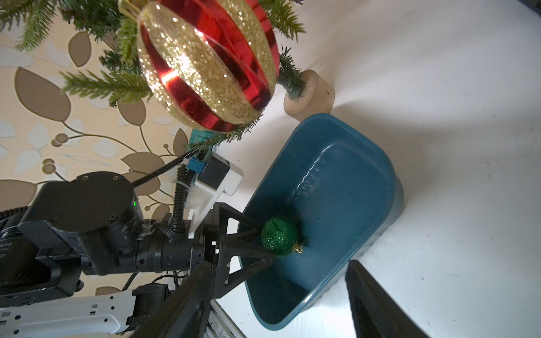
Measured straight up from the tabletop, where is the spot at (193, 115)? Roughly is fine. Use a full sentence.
The spot at (193, 115) is 220 mm above the tabletop.

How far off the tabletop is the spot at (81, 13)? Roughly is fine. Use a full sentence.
Measured up from the tabletop, the spot at (81, 13) is at 288 mm.

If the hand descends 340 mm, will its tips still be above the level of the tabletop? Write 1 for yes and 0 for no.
0

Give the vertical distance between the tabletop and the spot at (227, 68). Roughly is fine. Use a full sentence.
The spot at (227, 68) is 216 mm above the tabletop.

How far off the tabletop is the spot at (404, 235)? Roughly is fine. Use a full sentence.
Relative to the tabletop, the height of the spot at (404, 235) is 0 mm.

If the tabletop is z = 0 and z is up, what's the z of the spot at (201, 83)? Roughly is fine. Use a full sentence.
Measured up from the tabletop, the spot at (201, 83) is at 223 mm.

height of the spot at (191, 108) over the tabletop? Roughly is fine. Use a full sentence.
The spot at (191, 108) is 222 mm above the tabletop.

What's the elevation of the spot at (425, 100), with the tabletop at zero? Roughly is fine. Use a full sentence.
Measured up from the tabletop, the spot at (425, 100) is at 0 mm.

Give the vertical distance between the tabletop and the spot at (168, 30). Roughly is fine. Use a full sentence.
Relative to the tabletop, the height of the spot at (168, 30) is 241 mm.

